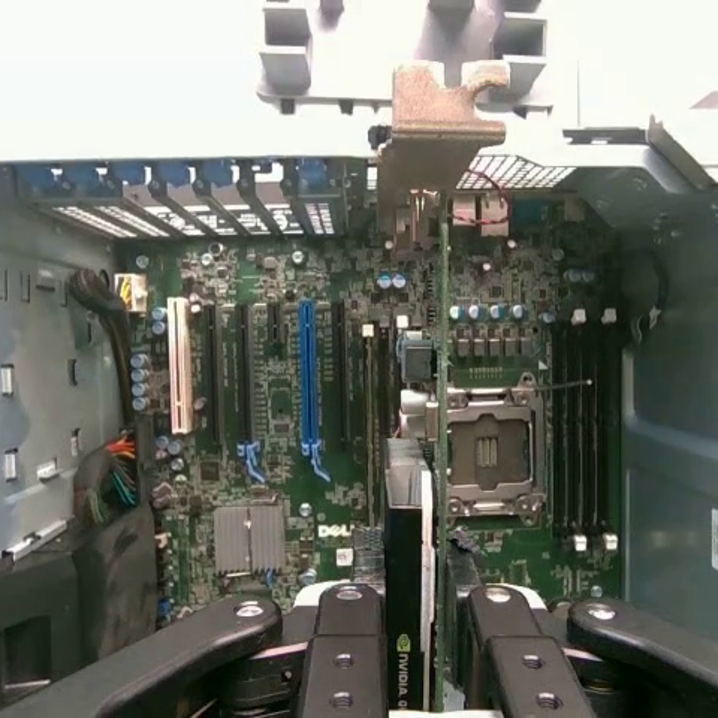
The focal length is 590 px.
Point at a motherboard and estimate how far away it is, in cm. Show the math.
Pixel: (284, 352)
Opposite edges: (139, 423), (616, 395)
Size in the image = √((616 - 139)² + (423 - 395)²) = 478 px
True size ≈ 31.2 cm
Depth = focal length × true size / size in the image = 590 × 31.2 / 478 = 38.5 cm
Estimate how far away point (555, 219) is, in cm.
38.5
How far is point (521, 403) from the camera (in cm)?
38.7
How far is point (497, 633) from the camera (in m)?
0.094
